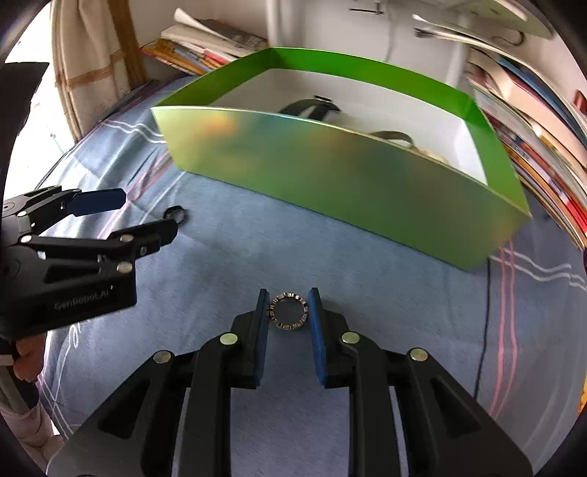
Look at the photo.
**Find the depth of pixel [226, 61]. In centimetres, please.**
31.6 cm from the camera.

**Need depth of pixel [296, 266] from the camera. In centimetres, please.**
Around 14.2 cm.

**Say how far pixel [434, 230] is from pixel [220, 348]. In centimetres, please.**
Roughly 13.2 cm in a straight line.

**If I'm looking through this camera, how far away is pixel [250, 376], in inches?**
Pixel [250, 376] sits about 2.4 in away.

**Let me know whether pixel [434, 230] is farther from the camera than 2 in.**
yes

